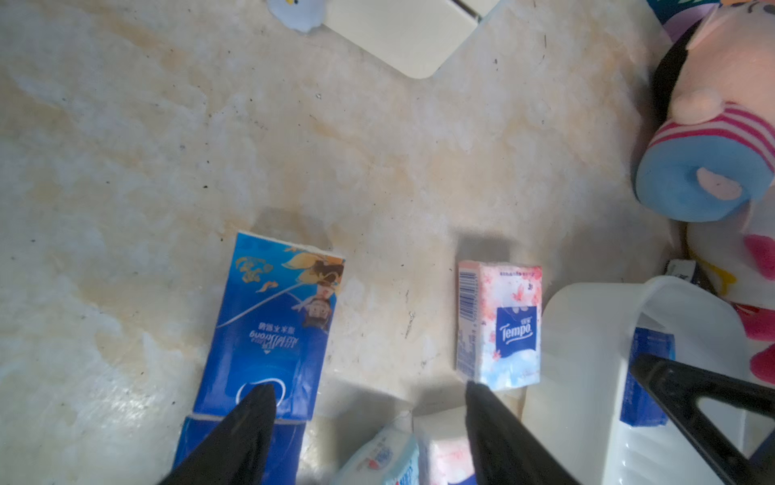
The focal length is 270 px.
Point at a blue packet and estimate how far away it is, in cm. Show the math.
Position in the image: (270, 339)
Endpoints: (217, 322), (325, 346)
Size in the image = √((325 − 217)² + (346 − 322)²) = 111 px
True size ≈ 4.8 cm
Depth = focal length × true size / size in the image = 270 × 4.8 / 111 = 11.7 cm
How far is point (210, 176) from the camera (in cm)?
14.0
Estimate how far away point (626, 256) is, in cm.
26.2
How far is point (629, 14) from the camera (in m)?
0.274
